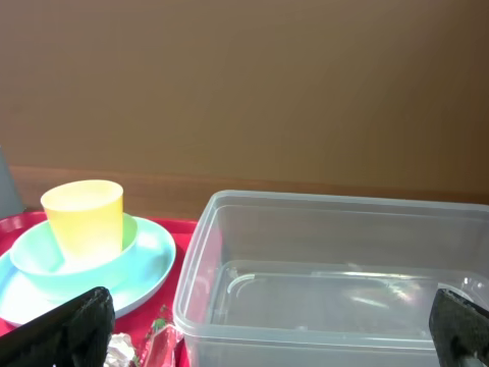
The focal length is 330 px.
Q: How far to go forward till I'm level with the light-blue plate located at (13, 300)? I need it in m.
A: Approximately 0.165 m.
Q: Robot, how far forward along the tool axis is the yellow cup located at (84, 203) from your fingertips? I need it in m.
A: Something like 0.217 m.
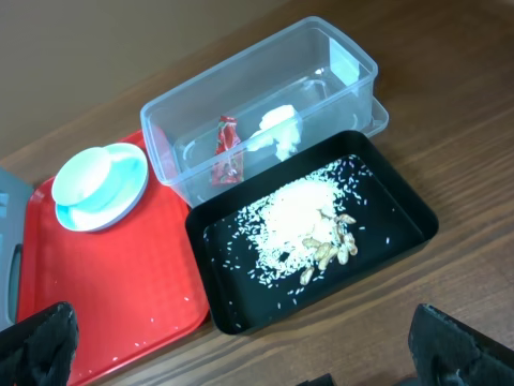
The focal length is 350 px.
Q: How far to go forward till I'm level with the small red wrapper located at (228, 169)? I need it in m.
A: Approximately 0.358 m.
Q: Robot, how far forward along the tool axis is the black tray located at (394, 216) from your fingertips? I need it in m.
A: Something like 0.300 m.
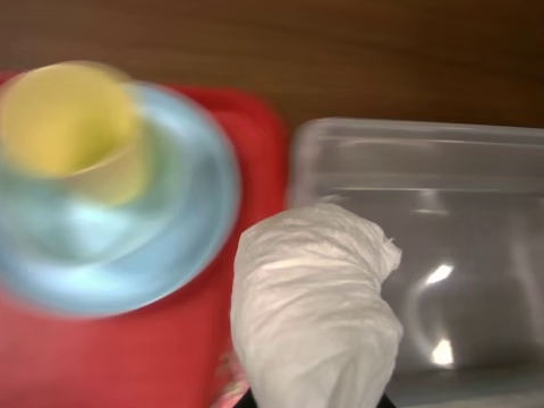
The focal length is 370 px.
Q: How far to go forward till I'm level with the cup located at (62, 124)? I need it in m.
A: Approximately 0.140 m.
Q: Robot, how far forward along the tool axis is the red tray located at (133, 360) from your fingertips? I need it in m.
A: Something like 0.117 m.
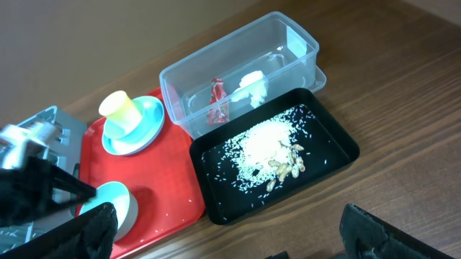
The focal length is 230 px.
Q: How far to go forward till I'm level with the black tray located at (330, 153)? I need it in m.
A: Approximately 0.286 m.
Q: Robot, how far forward along the tool axis is the small red wrapper located at (218, 114) from your fingertips? I need it in m.
A: Something like 0.358 m.
